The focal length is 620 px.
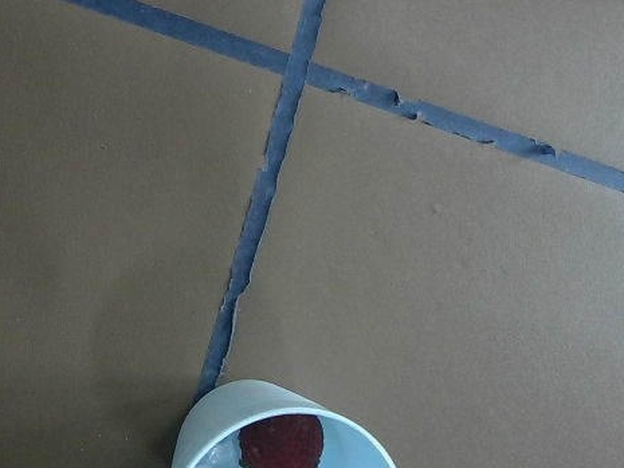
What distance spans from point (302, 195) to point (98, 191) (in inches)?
3.38

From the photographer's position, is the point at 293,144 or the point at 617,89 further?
the point at 617,89

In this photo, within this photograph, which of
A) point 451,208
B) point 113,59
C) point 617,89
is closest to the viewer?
point 113,59

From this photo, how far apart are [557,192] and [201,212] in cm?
17.1

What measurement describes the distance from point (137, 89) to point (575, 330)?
234 mm

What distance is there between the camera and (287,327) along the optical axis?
27.2cm

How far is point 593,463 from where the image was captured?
1.032 ft

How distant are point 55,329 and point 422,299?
0.524ft

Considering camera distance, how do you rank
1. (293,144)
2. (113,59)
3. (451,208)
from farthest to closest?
(451,208) → (293,144) → (113,59)

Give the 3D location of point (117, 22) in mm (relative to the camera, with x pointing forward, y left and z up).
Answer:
(252, 79, 87)

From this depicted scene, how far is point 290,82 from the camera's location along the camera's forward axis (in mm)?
272

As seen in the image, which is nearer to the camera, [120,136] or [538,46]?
[120,136]

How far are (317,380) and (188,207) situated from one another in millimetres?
95

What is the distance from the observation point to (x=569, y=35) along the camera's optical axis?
30.9 centimetres

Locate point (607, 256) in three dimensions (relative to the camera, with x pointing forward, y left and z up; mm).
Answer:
(315, -146, -11)

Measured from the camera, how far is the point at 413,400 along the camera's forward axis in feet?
0.947

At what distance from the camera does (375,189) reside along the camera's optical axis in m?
0.283

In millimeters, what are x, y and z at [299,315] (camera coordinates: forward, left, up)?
(274, 5, -36)

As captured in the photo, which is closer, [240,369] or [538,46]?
[240,369]

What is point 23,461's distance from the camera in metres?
0.244

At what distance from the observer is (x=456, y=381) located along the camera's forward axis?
0.294 meters

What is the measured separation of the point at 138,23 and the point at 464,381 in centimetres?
21.5

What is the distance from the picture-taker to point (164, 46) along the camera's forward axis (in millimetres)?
257
